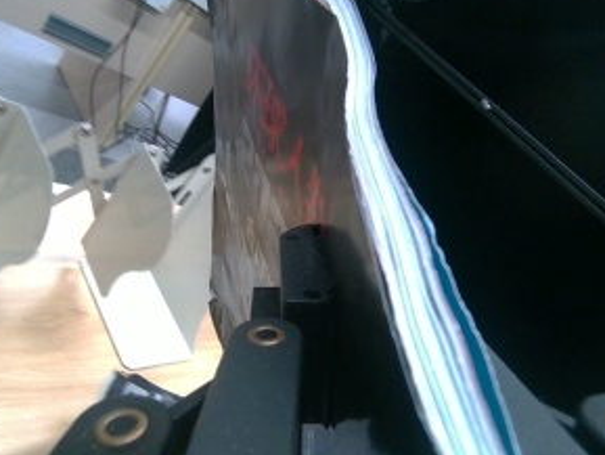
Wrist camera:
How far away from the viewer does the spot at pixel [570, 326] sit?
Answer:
About 1.129 metres.
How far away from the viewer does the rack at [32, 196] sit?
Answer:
About 0.300 metres.
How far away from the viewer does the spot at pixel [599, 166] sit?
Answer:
About 1.116 metres.
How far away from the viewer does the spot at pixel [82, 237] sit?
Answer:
About 0.459 metres.
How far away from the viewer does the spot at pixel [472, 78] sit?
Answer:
About 1.327 metres.
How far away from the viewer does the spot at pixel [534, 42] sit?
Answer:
About 1.251 metres.
